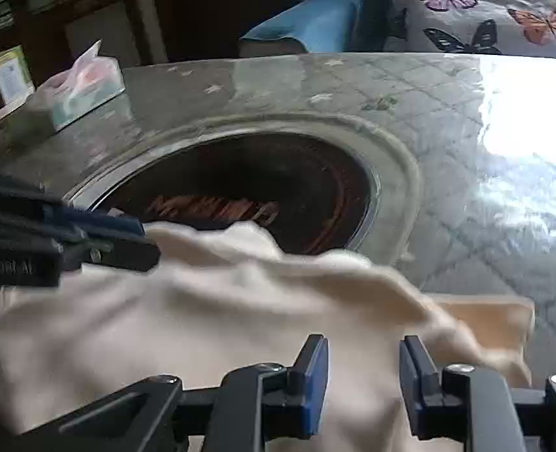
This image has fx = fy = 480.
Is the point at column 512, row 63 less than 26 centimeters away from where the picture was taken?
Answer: No.
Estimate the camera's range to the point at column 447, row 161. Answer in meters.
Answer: The depth is 0.329 meters.
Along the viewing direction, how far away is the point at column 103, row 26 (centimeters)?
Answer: Looks like 255.2 centimeters.
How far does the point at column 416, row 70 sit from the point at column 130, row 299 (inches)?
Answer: The distance is about 15.7 inches.
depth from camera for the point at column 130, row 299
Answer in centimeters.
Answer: 24.7 centimeters or so.
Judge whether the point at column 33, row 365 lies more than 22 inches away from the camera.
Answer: No.
